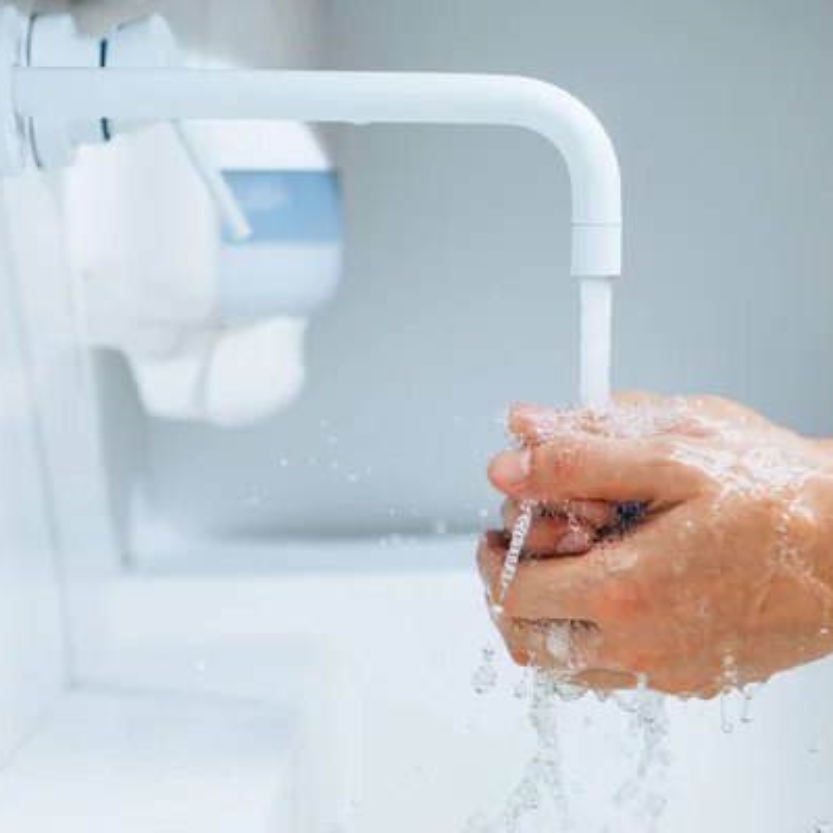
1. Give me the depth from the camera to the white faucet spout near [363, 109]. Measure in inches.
33.8 in
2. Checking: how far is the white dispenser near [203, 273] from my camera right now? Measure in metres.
1.166 m
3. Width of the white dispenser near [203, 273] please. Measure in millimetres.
141 mm
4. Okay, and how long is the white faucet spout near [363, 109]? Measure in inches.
9.4 in
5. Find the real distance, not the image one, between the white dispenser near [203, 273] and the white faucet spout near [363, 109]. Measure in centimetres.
32.9 cm
